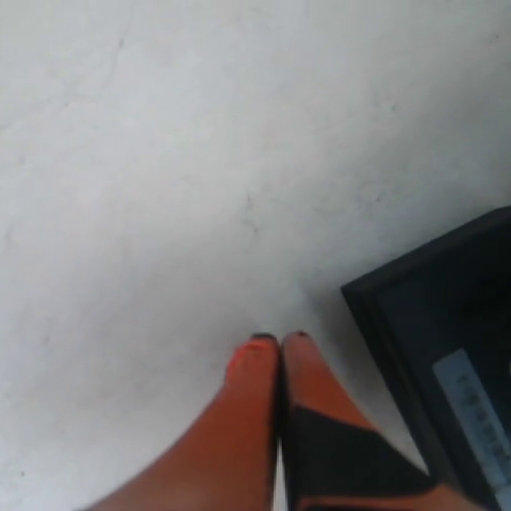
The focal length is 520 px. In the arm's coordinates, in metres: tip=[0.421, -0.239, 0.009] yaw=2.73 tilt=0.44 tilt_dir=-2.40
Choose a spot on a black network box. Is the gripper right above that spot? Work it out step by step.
Black network box: pixel (485, 329)
Where the gripper would land: (267, 353)
Offset right in the picture ≈ 0.050 m
Offset up in the picture ≈ 0.009 m
Picture right, in the arm's axes = (cos(yaw), sin(yaw)) = (cos(2.73), sin(2.73)) = (-0.916, 0.400)
Picture up, in the arm's axes = (-sin(yaw), cos(yaw)) = (-0.400, -0.916)
Move = offset right × picture right + offset up × picture up = 0.050 × (-0.916, 0.400) + 0.009 × (-0.400, -0.916) = (-0.049, 0.012) m
New position = tip + move = (0.421, -0.239) + (-0.049, 0.012) = (0.372, -0.227) m
Distance to move = √((-0.049)² + 0.012²) = 0.050 m
Lined up (within 0.02 m)? 0.050 ≥ 0.02, so no
